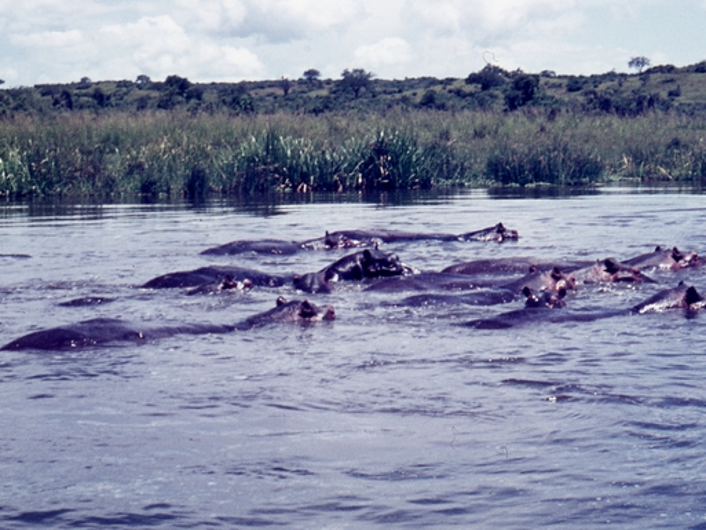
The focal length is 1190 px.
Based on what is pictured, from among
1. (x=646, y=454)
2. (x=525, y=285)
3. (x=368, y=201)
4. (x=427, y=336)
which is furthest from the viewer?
(x=368, y=201)

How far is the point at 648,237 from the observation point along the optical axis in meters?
18.7

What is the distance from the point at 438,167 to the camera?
3437 centimetres

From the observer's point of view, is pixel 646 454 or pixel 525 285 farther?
pixel 525 285

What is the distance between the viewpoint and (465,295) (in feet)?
39.3

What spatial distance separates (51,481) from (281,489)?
117 centimetres

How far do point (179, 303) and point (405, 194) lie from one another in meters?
18.8

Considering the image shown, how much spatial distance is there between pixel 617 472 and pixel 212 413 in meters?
2.59

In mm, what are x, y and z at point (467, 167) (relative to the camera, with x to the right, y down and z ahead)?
(3354, -2874, 35123)

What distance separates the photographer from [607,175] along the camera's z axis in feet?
121

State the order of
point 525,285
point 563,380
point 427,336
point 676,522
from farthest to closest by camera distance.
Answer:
point 525,285 → point 427,336 → point 563,380 → point 676,522

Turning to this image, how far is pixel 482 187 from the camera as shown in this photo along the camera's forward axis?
33.9m

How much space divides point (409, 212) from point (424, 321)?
13.5 metres

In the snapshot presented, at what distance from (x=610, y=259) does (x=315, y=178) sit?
775 inches

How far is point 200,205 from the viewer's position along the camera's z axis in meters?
27.6

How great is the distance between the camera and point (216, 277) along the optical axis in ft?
44.0

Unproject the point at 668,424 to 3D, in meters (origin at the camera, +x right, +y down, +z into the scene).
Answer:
(1.81, 0.92, 6.92)

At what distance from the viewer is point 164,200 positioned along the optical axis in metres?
29.9

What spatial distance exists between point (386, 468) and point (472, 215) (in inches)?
696

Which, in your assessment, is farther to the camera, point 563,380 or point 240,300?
point 240,300

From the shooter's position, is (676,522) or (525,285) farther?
(525,285)

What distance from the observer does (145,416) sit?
7271 mm

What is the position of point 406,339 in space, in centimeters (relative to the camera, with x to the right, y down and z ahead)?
(45, 62, 1002)
